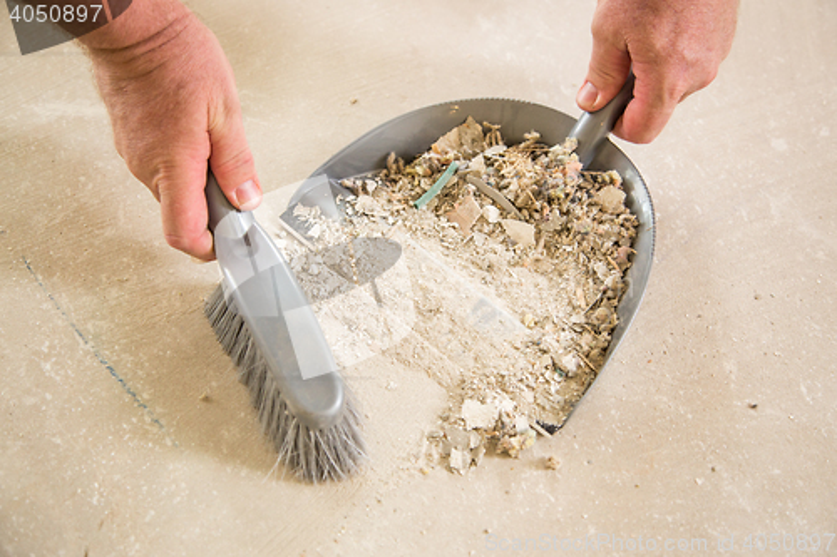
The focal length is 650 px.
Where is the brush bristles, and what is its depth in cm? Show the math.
Location: (275, 410)
Endpoints: (205, 306), (345, 477)
Size in pixels = sqrt((345 - 205)^2 + (477 - 306)^2) = 221 px
Actual size: about 12.4 cm
Distance = focal length * actual size / size in pixels = 650 * 12.4 / 221 = 36.5 cm
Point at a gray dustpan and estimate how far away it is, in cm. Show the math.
Location: (514, 129)
Endpoints: (337, 153), (648, 196)
Size in pixels = sqrt((648 - 337)^2 + (196 - 153)^2) = 314 px
Actual size: about 21.7 cm
Distance = focal length * actual size / size in pixels = 650 * 21.7 / 314 = 44.9 cm
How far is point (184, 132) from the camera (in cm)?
33.6
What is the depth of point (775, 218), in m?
0.49
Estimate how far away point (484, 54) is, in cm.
57.6
